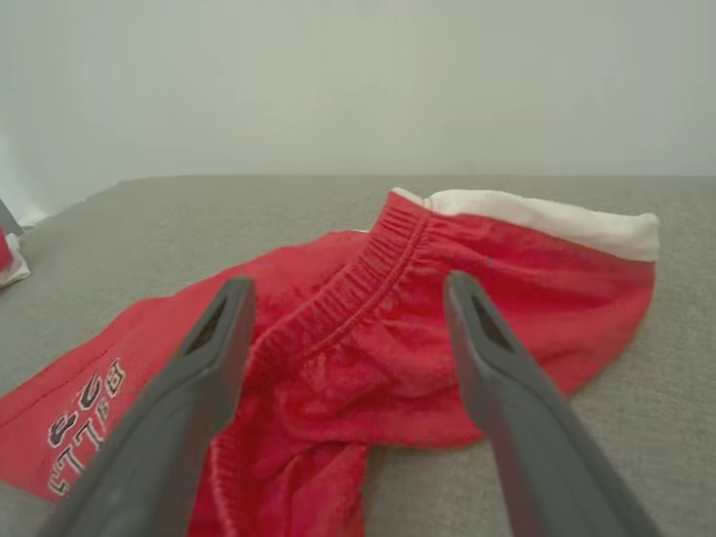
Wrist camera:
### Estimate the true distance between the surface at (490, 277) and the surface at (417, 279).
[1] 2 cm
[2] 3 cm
2

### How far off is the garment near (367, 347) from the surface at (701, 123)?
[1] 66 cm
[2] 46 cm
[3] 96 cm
2

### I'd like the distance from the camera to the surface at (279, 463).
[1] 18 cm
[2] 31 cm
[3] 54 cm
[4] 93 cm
1

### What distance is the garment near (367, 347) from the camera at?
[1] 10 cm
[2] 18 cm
2

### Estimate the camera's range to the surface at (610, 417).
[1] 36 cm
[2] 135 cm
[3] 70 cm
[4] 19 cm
4

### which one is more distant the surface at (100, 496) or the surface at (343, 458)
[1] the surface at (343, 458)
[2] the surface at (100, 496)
1

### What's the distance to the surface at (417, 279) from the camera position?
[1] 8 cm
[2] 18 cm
2

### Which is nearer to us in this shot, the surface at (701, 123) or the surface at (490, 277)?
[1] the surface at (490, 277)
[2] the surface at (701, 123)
1

